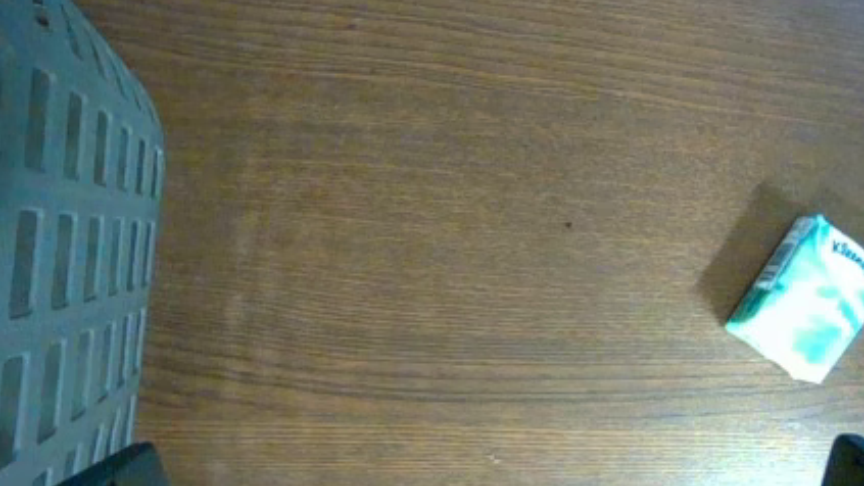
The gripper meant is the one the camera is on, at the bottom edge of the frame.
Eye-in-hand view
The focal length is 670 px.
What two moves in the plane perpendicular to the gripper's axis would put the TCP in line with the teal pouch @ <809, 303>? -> To line the gripper up with the teal pouch @ <809, 303> in its own frame, it should move 160 millimetres right and 106 millimetres down.
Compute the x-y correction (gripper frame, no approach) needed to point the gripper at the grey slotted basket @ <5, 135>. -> It's 112 millimetres left and 29 millimetres up in the gripper's frame.
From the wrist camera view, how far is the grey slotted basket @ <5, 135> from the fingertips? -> It measures 136 millimetres.
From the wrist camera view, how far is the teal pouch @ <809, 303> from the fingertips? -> It measures 294 millimetres.
